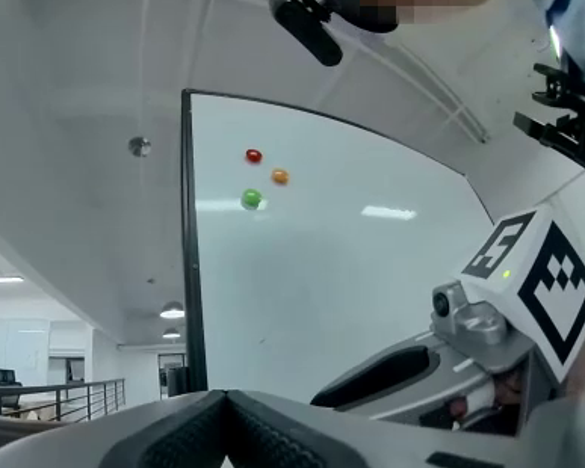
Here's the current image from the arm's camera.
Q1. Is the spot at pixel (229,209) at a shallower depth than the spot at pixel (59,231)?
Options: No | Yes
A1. Yes

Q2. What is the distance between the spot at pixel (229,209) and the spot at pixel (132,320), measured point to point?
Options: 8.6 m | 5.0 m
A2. 5.0 m

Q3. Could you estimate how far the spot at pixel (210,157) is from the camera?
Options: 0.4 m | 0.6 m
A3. 0.4 m

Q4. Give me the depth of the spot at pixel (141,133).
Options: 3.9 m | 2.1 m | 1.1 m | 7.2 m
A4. 2.1 m

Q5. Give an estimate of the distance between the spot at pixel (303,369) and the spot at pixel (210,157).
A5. 0.3 m.

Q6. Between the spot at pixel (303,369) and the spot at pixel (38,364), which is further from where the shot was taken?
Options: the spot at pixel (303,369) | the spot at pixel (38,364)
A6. the spot at pixel (38,364)

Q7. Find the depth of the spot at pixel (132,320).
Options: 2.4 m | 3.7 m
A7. 3.7 m

